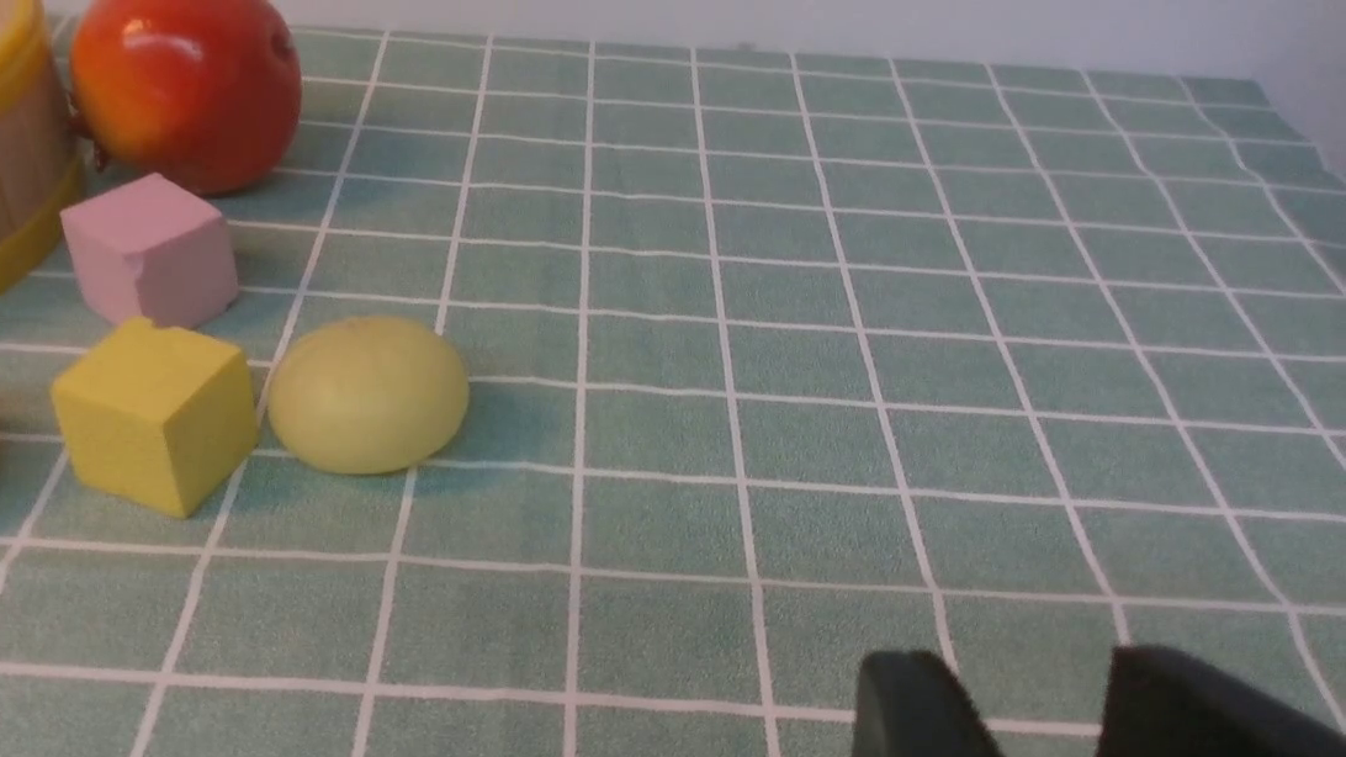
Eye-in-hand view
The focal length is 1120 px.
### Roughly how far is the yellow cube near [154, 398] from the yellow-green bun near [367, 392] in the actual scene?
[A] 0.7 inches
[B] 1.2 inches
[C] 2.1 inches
C

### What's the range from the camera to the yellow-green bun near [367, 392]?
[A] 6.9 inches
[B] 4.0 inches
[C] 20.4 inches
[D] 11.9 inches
D

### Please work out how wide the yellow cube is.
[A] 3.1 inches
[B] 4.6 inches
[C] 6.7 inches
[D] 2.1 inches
D

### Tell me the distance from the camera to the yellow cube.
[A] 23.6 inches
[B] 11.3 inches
B

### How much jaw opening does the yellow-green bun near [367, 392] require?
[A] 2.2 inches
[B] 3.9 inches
A

